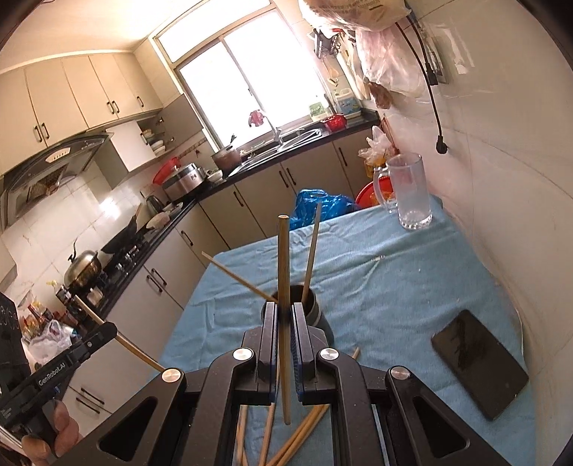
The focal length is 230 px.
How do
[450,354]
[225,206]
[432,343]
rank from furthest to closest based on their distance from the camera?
[225,206], [432,343], [450,354]

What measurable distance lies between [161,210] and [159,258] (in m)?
0.72

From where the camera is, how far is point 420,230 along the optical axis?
439 mm

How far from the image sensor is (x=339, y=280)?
1.430 feet

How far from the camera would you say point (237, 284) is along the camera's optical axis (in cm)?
57.3

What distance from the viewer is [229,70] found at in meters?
1.67

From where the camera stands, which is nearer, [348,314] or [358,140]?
[348,314]

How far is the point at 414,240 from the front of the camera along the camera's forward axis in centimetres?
42.5

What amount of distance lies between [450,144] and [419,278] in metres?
0.42

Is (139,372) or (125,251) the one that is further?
(125,251)

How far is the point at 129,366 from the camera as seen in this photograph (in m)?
0.77

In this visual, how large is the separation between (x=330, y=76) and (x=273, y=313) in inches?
73.79

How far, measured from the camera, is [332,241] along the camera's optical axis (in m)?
0.55

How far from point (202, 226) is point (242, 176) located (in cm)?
49.6

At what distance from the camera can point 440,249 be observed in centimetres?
37.1

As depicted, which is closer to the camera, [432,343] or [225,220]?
[432,343]

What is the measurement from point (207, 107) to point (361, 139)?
4.852 feet

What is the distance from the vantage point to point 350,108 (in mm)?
1543

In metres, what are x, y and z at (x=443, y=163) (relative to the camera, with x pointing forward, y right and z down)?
(0.590, 0.505, -0.233)

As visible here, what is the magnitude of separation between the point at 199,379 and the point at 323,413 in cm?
26.1

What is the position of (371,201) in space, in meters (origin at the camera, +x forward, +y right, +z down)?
(0.939, 0.367, -0.137)

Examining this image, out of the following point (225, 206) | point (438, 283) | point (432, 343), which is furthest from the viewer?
point (225, 206)

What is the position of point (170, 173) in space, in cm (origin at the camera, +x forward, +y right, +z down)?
(181.8, -103.3, -54.3)
